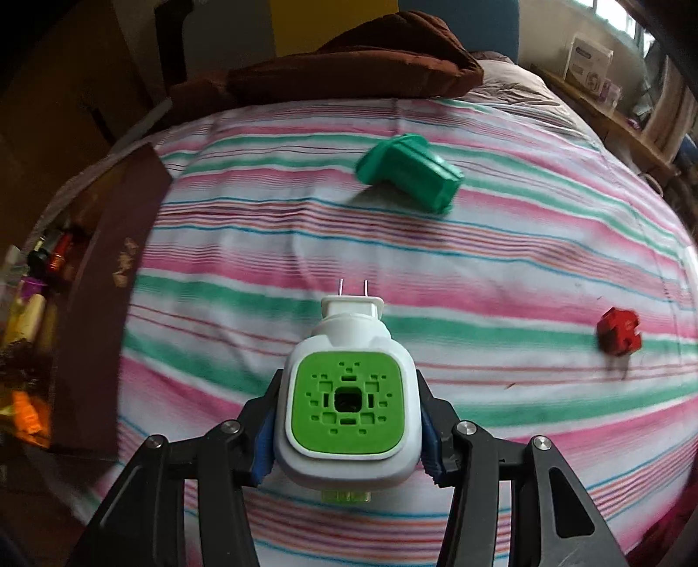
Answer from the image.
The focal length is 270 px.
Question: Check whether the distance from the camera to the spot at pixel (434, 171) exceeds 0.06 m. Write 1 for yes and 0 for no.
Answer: 1

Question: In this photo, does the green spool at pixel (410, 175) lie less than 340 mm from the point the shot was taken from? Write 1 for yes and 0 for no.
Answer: 1

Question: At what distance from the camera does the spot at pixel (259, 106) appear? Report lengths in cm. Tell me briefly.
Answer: The estimated depth of the spot at pixel (259, 106) from the camera is 28.6 cm.

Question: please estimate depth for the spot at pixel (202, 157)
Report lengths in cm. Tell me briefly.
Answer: In camera coordinates, the spot at pixel (202, 157) has a depth of 23.5 cm.

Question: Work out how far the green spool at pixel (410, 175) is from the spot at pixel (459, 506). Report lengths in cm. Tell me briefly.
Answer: The green spool at pixel (410, 175) and the spot at pixel (459, 506) are 18.1 cm apart.

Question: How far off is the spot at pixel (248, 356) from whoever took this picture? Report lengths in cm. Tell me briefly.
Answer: The z-distance from the camera to the spot at pixel (248, 356) is 13.6 cm.

